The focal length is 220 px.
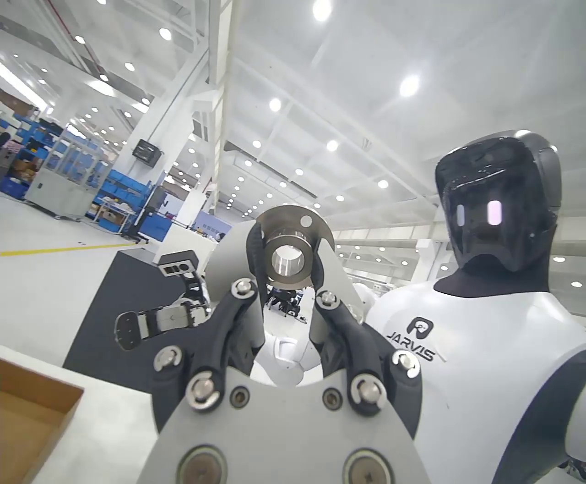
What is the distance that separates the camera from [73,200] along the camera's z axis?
4854 millimetres

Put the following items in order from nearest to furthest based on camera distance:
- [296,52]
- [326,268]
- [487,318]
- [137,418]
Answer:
[326,268], [487,318], [137,418], [296,52]

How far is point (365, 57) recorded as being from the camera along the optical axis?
12.166ft

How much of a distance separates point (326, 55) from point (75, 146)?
18.841ft

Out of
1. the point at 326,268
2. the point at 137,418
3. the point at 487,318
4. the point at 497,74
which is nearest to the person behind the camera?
the point at 326,268

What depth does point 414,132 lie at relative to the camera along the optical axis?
4.515 m

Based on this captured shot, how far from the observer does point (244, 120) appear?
636.1 centimetres

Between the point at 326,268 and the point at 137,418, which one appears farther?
the point at 137,418

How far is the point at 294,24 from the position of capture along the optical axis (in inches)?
145.96

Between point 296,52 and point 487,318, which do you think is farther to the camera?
point 296,52

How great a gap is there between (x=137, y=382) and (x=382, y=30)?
5235mm

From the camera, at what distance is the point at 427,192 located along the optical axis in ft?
19.122

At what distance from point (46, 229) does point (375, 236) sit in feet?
28.045

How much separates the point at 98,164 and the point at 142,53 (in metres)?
3.041

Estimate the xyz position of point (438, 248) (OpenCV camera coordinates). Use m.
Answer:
(4.466, 0.088, 6.281)

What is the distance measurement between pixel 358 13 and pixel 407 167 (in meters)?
3.288

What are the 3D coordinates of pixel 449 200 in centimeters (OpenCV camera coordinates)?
(29.4, -8.1, 38.2)

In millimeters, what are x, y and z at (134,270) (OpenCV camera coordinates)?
(-773, 129, 1090)

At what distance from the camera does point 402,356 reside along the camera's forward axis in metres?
0.072

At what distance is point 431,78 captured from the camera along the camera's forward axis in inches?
139.56

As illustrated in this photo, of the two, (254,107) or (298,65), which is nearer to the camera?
(298,65)

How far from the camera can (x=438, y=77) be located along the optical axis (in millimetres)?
3489

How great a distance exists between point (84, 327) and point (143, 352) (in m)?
0.307
